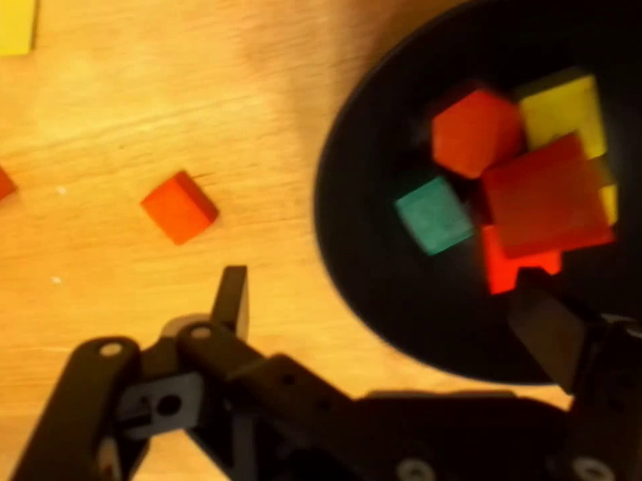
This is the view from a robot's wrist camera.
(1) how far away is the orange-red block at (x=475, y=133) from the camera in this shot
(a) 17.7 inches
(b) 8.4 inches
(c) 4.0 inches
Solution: b
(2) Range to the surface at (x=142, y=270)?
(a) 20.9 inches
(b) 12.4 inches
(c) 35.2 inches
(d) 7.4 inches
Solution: b
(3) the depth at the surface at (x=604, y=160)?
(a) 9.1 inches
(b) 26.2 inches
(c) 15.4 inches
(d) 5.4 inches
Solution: a
